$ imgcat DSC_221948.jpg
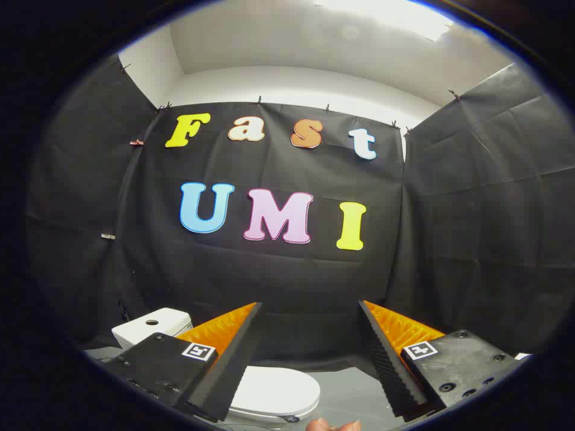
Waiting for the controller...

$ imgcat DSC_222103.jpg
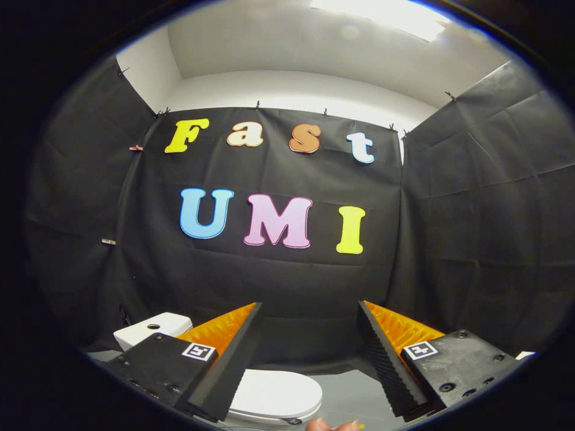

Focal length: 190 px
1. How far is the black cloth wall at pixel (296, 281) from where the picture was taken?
The black cloth wall at pixel (296, 281) sits 40.8 inches from the camera.
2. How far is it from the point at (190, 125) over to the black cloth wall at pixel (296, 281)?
The Euclidean distance from the point at (190, 125) to the black cloth wall at pixel (296, 281) measures 56.1 inches.
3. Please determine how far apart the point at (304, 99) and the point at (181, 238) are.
The point at (304, 99) and the point at (181, 238) are 67.8 inches apart.
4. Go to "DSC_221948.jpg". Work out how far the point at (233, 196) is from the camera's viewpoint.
The point at (233, 196) appears at a camera distance of 42.4 inches.
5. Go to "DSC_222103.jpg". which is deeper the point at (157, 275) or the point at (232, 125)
Between the point at (232, 125) and the point at (157, 275), the one that lies farther from the camera is the point at (232, 125).
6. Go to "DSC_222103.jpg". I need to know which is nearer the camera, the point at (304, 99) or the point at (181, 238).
Of the point at (304, 99) and the point at (181, 238), nearest the camera position is the point at (181, 238).
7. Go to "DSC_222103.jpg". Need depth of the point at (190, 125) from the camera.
The depth of the point at (190, 125) is 44.9 inches.
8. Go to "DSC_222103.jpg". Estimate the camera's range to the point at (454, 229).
Measured from the camera, the point at (454, 229) is 27.5 inches away.
